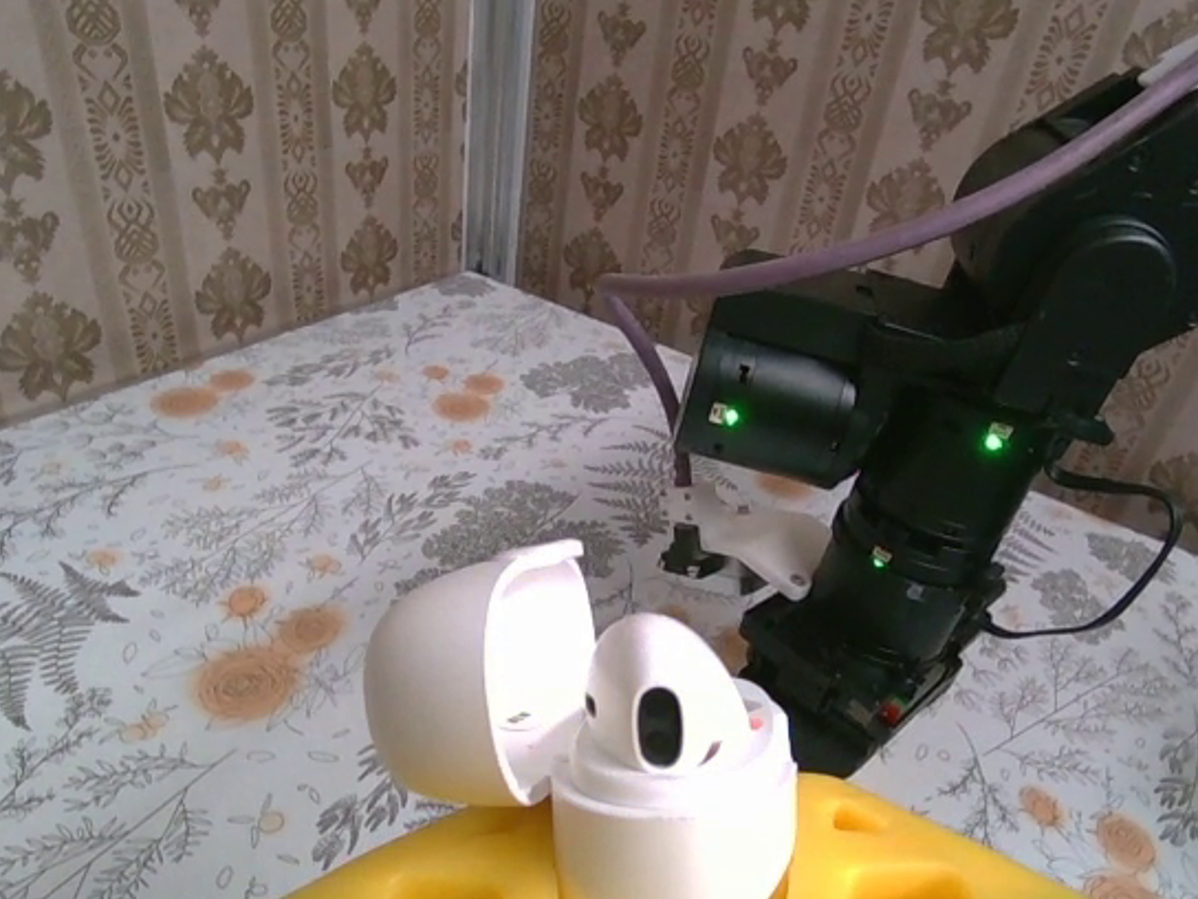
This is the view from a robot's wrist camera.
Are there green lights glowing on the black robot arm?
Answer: Yes, there are.
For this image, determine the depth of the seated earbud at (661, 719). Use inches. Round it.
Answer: About 3 inches.
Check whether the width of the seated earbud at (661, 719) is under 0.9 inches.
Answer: Yes.
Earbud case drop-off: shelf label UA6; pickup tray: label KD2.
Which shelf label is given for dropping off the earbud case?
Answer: The earbud case should go to the shelf labelled UA6.
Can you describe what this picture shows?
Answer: A yellow gripper holds an open white earbud case above a table with a floral covering, with a black robot arm nearby and patterned wallpaper behind.
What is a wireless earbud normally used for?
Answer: It is worn in the ear to listen to music or calls.
